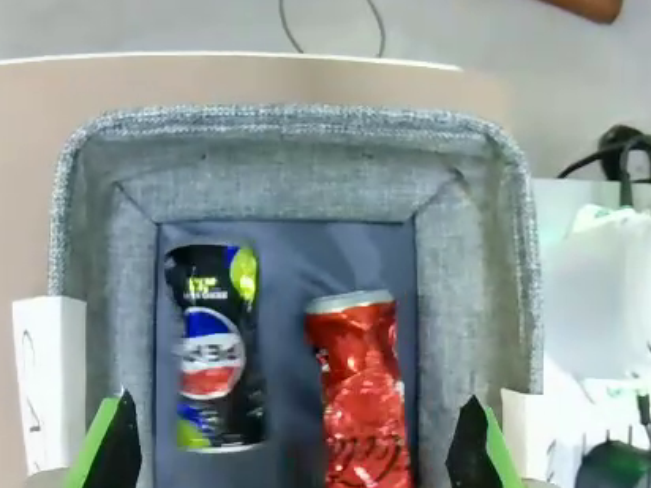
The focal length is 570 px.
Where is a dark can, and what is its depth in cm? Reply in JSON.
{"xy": [212, 277], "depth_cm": 29.0}
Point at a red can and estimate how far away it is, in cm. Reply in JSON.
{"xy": [349, 327], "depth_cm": 29.5}
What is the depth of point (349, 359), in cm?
29.5
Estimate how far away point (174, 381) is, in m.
0.33
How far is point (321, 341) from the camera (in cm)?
30.0
